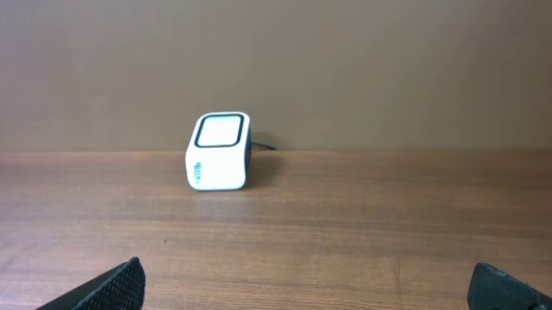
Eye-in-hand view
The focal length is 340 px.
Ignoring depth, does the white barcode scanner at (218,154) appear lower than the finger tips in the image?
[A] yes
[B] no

B

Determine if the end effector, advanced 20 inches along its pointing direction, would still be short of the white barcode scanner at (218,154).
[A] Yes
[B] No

B

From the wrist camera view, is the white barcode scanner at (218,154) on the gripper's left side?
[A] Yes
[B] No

A

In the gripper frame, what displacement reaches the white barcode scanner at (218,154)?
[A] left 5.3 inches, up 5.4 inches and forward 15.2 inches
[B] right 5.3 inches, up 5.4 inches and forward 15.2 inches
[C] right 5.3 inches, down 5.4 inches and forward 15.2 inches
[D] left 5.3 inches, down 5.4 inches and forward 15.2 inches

D

